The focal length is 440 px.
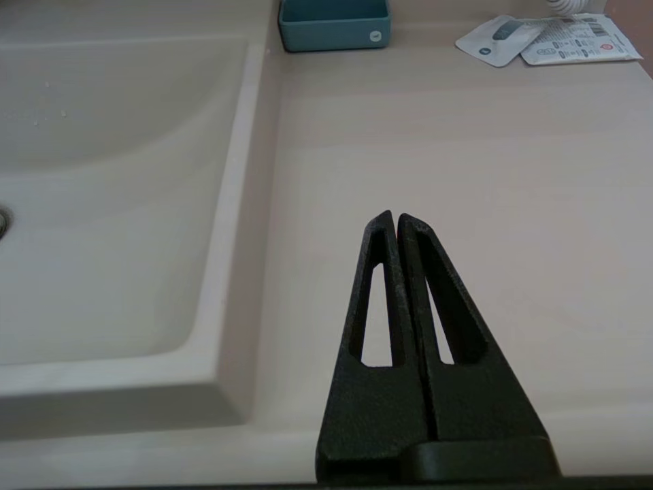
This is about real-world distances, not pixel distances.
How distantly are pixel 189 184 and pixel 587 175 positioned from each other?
0.34 meters

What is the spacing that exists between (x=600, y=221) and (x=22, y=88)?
0.53 meters

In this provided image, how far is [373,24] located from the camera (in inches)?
17.71

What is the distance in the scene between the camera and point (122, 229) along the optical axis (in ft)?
1.35

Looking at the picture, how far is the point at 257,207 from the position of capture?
317 mm

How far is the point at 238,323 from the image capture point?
252mm

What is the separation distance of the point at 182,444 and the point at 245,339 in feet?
0.21

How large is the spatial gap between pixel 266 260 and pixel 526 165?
8.82 inches

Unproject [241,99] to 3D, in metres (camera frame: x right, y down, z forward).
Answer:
(-0.066, -0.115, 0.354)

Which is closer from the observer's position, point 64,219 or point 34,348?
point 34,348

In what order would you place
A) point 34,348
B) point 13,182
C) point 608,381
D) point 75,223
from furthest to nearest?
point 13,182
point 75,223
point 34,348
point 608,381

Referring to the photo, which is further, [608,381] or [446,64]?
[446,64]

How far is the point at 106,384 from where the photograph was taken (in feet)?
0.70

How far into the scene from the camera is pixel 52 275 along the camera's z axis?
392 millimetres

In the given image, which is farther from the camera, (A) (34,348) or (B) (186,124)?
(B) (186,124)

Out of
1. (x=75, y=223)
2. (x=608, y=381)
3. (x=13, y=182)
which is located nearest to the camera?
(x=608, y=381)

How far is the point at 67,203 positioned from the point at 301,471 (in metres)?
0.36

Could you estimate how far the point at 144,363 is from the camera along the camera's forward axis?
21.9 cm

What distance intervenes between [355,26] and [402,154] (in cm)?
17.5

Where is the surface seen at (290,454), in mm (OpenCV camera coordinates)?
(-18, 112, 235)

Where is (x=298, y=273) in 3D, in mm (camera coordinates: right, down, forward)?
(-18, 20, 307)

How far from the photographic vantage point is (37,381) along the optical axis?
0.22m

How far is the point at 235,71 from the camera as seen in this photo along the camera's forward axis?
16.28 inches
